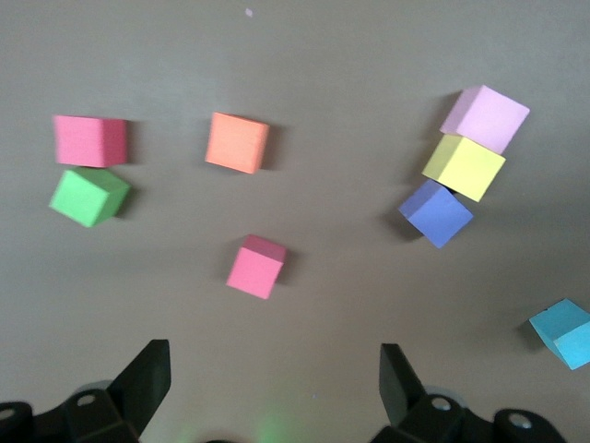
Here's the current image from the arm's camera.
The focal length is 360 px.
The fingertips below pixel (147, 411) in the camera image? No.
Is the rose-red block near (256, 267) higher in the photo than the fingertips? Yes.
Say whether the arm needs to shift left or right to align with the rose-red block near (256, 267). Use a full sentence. To grasp the rose-red block near (256, 267), the jaws have to slide left.
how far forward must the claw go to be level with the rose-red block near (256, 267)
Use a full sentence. The forward offset of the rose-red block near (256, 267) from the gripper's fingertips along the gripper's pointing direction is 32 cm.
